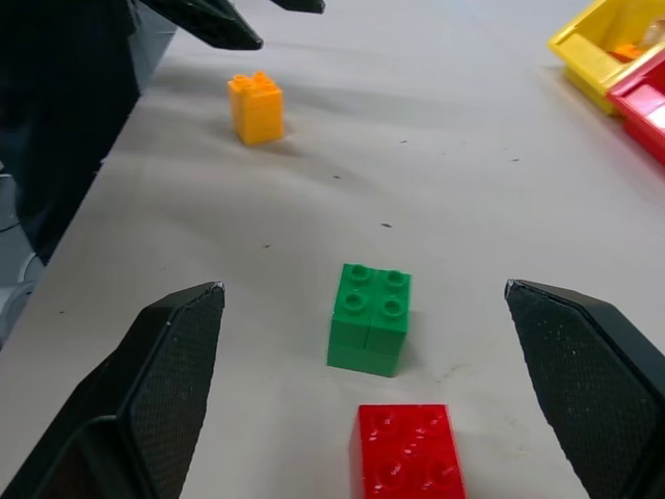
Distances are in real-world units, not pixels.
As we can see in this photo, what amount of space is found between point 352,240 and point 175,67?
0.278 metres

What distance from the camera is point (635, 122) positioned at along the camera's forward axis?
0.327 m

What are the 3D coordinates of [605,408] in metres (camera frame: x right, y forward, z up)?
(0.046, 0.068, -0.026)

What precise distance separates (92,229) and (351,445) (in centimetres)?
18.6

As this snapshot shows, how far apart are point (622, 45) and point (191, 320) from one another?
0.546m

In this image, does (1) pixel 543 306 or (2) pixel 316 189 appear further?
(2) pixel 316 189

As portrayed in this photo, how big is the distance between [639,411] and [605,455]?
0.012 metres

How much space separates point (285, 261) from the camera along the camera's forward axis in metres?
0.224

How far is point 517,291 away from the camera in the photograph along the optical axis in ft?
0.321

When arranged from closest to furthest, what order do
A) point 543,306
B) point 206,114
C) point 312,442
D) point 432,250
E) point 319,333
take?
point 543,306 < point 312,442 < point 319,333 < point 432,250 < point 206,114

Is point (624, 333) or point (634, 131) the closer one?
point (624, 333)

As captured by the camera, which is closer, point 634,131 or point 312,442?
point 312,442

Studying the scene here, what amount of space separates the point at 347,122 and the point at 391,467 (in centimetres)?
26.8

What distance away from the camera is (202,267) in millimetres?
217

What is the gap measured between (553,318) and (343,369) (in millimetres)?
114

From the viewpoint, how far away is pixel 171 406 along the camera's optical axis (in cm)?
6.9

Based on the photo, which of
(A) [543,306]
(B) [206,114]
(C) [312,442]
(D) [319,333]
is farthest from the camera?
(B) [206,114]

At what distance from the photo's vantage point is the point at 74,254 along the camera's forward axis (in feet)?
0.729

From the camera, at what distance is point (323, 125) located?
0.327 meters

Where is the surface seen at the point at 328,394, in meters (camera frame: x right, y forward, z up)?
(0.001, 0.174, -0.061)

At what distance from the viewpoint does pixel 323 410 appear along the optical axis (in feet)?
0.554

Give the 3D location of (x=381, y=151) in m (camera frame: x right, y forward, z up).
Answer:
(0.041, 0.306, 0.074)

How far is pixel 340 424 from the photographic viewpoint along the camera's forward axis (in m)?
0.165
